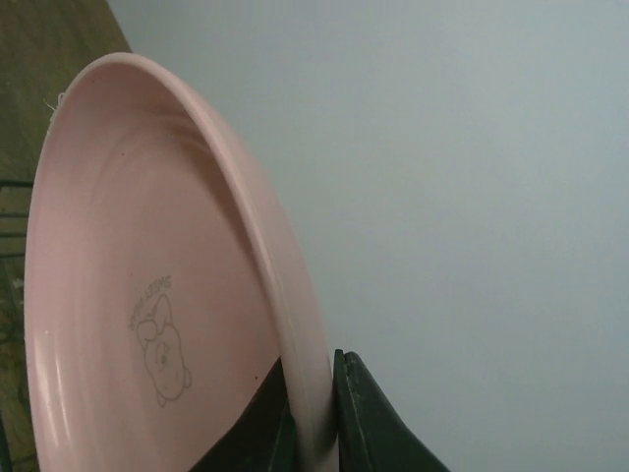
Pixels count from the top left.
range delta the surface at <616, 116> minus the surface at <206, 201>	235 mm
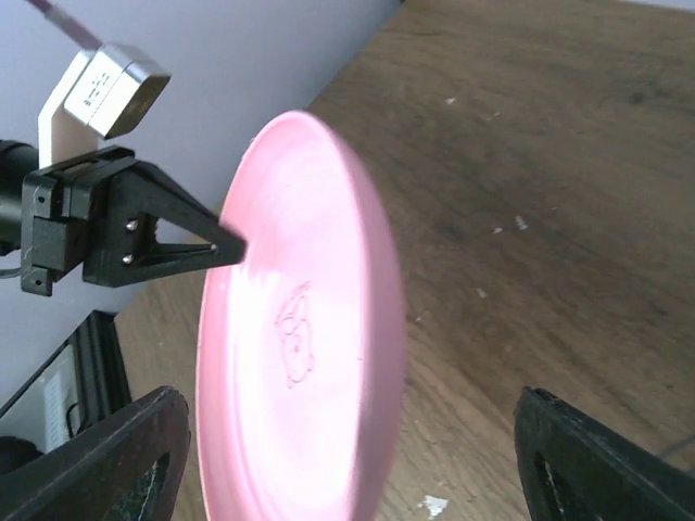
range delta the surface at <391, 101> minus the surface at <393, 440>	413 mm
